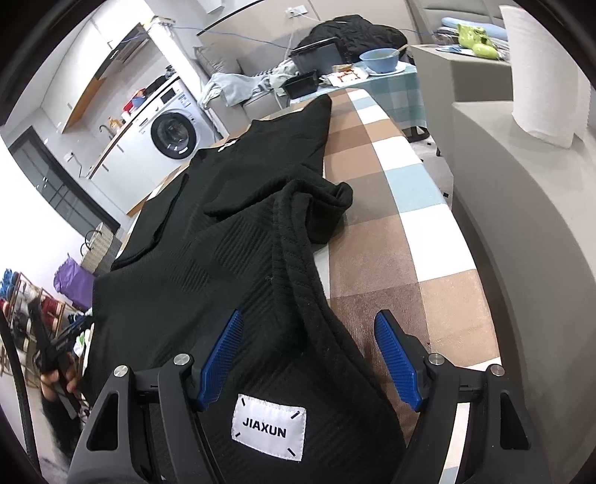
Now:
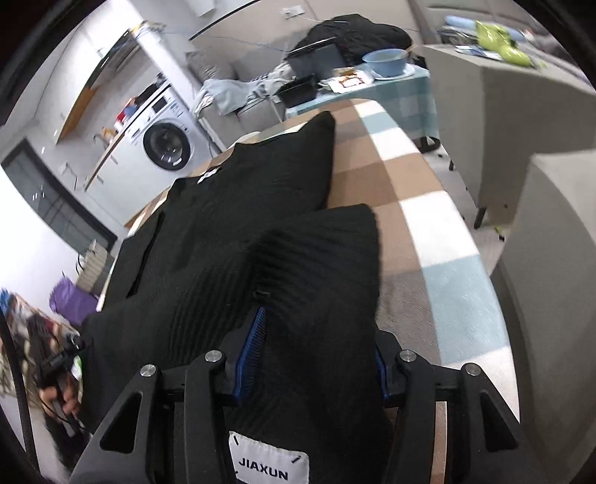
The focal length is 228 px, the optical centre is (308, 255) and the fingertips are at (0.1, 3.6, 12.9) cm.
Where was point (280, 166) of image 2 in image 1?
[288, 137]
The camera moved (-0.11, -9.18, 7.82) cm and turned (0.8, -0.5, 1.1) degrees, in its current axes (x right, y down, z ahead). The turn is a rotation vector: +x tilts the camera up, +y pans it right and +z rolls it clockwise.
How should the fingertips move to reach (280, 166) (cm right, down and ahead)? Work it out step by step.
Same point in image 1: (288, 137)
Lens distortion: too large to triangulate
Depth ~ 25.3 cm
Right of the camera ~ -3.3 cm
Down from the camera ~ -10.5 cm
Offset = (right, down, depth) - fingertips = (-3.3, -10.5, 25.3) - (0.1, 3.6, 12.9) = (-3.4, -14.1, 12.4) cm
Between the fingers? no
